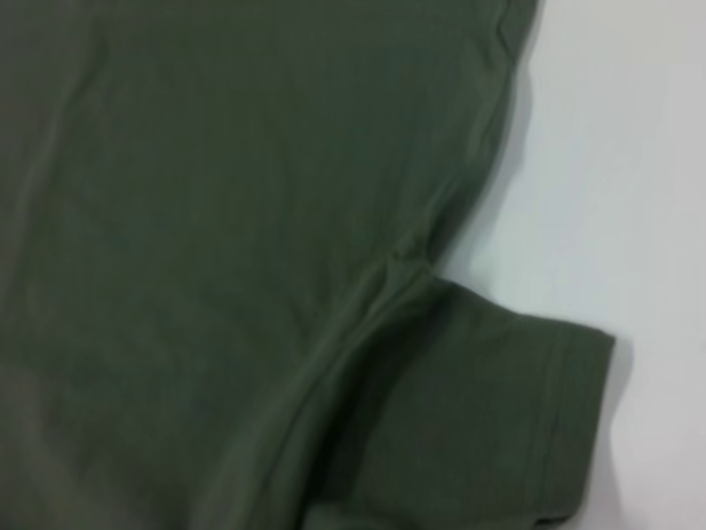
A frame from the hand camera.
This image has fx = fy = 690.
Question: Could you estimate how far the surface at (587,210) is from the camera in mm? Reply in plain English.
Answer: The surface at (587,210) has a depth from the camera of 284 mm.

Question: Depth reading at the surface at (436,492) in mm? Reply in plain English.
Answer: The depth at the surface at (436,492) is 251 mm.

Question: Calculate the distance from the surface at (365,357) to the surface at (453,213). In mm, please. Reply in plain English.
Answer: Taking depth into account, the surface at (365,357) and the surface at (453,213) are 75 mm apart.

Question: please estimate depth for the surface at (153,266)
In mm, please. Reply in plain English.
Answer: The camera sees the surface at (153,266) at a depth of 341 mm.

Question: Which has the lower depth value, the surface at (453,213) or the surface at (120,76)? Reply in plain English.
Answer: Of the surface at (453,213) and the surface at (120,76), the lower depth value goes to the surface at (453,213).

Question: What's the distance from my viewpoint to the surface at (365,357) in mm? Reply in plain English.
Answer: Seen from the camera, the surface at (365,357) lies at a depth of 276 mm.

Question: distance from camera to the surface at (255,74) in mm? Reply in plain English.
Answer: The range from the camera to the surface at (255,74) is 384 mm.

Question: Measure the straight-line distance from the surface at (255,74) to the surface at (436,492). In mm, please. Reply in plain English.
Answer: The distance separating the surface at (255,74) and the surface at (436,492) is roughly 244 mm.

